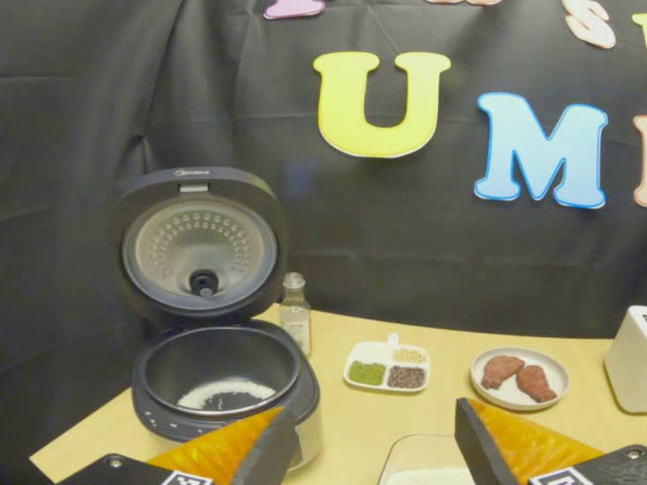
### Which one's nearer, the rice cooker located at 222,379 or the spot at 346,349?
the rice cooker located at 222,379

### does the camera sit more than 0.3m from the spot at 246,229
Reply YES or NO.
YES

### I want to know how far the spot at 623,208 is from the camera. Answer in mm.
approx. 635mm

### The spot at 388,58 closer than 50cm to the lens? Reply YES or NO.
NO

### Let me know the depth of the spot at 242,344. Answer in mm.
approx. 498mm

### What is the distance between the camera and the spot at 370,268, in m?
approx. 0.871m

